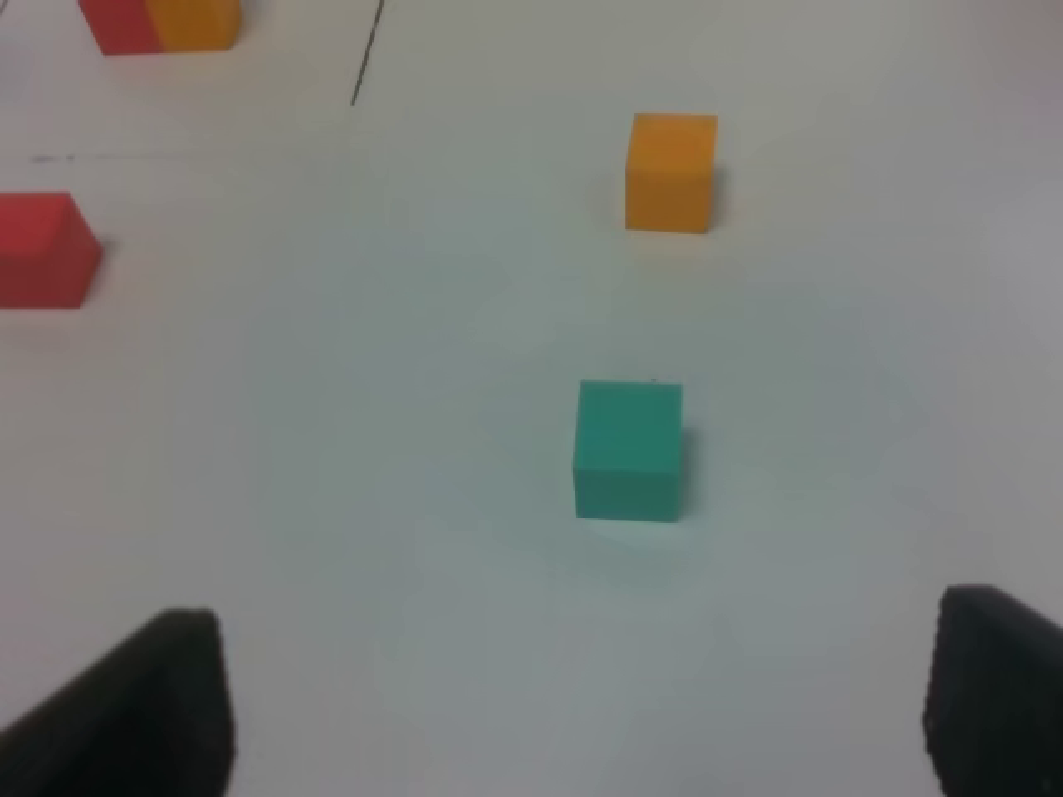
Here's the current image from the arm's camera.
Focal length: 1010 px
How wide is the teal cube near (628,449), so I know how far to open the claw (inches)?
1.6 in
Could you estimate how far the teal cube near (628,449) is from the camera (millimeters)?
387 mm
